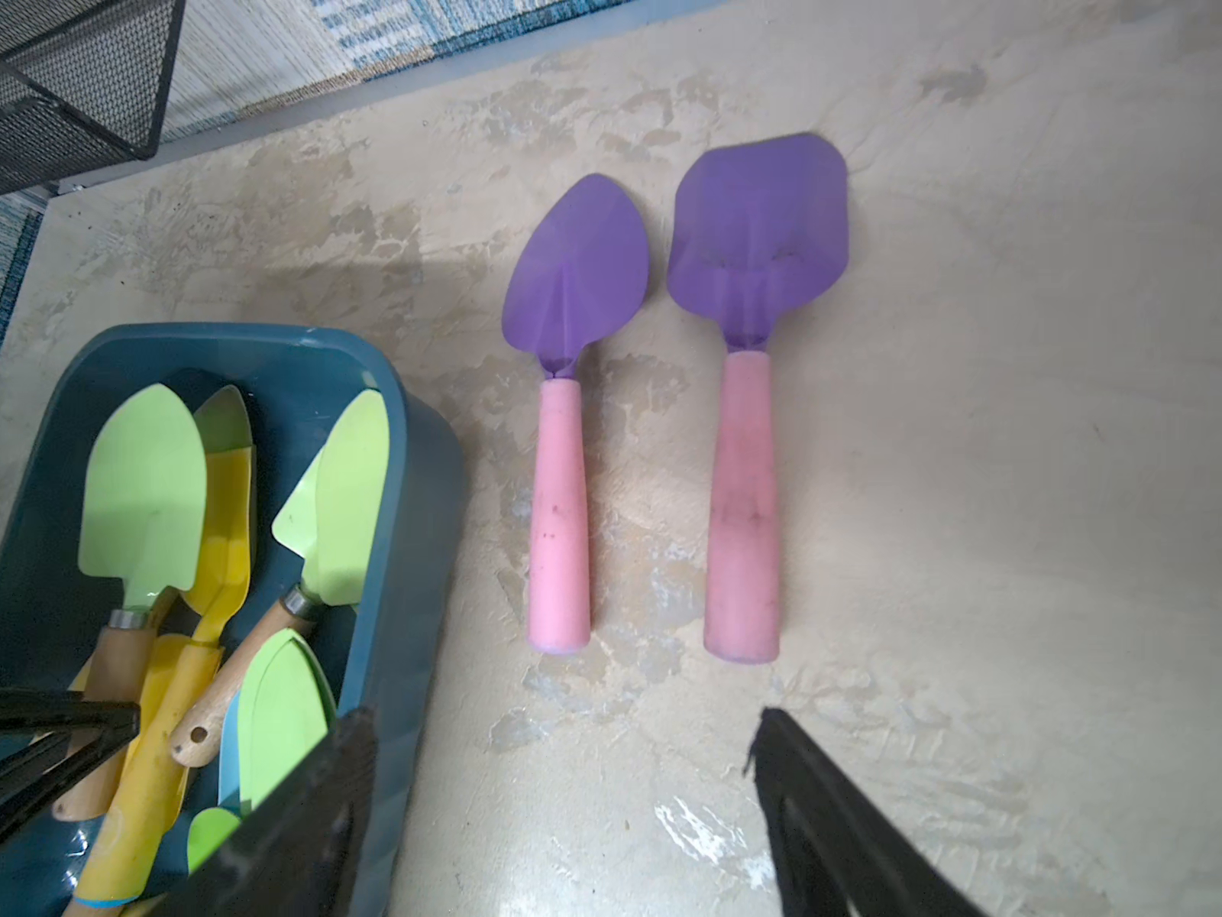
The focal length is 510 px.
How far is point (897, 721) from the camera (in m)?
0.17
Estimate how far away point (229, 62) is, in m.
0.39
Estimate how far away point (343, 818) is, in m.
0.08
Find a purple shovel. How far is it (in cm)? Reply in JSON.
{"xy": [760, 246], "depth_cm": 19.4}
